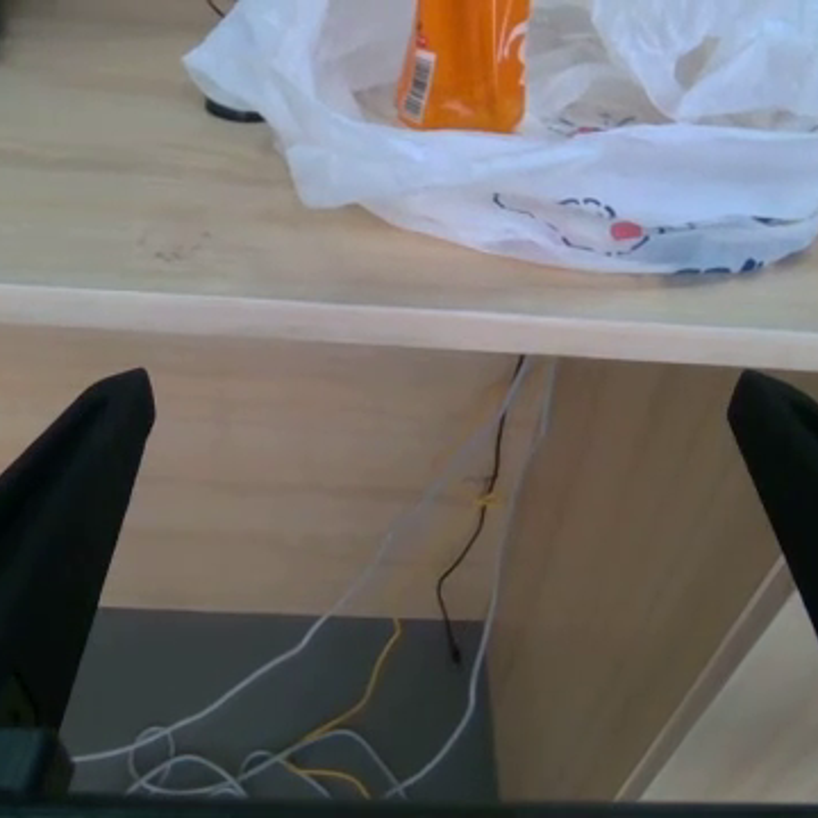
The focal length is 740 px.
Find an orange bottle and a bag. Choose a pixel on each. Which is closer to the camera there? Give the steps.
Orange bottle: pixel (462, 87), depth ≈ 35.5 cm
Bag: pixel (714, 178), depth ≈ 31.2 cm
Compare the depths: 31.2 < 35.5
Closer to the camera: bag
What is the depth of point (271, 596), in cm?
118.4
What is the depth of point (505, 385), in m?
0.883
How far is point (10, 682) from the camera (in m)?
0.079
